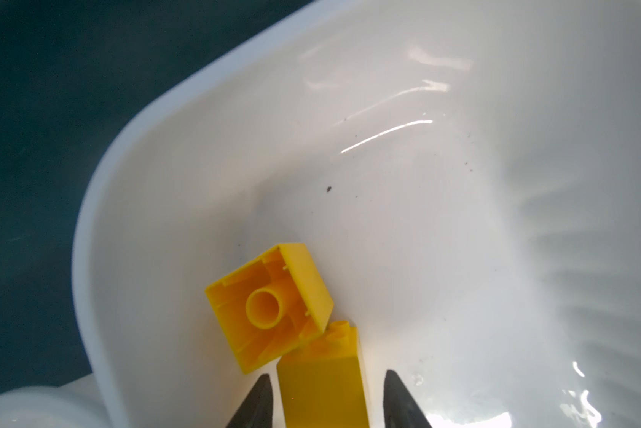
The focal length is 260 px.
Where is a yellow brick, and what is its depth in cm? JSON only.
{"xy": [325, 384], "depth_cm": 8.8}
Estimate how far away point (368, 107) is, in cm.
11.2
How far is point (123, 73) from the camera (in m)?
0.143
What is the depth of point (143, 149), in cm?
7.2
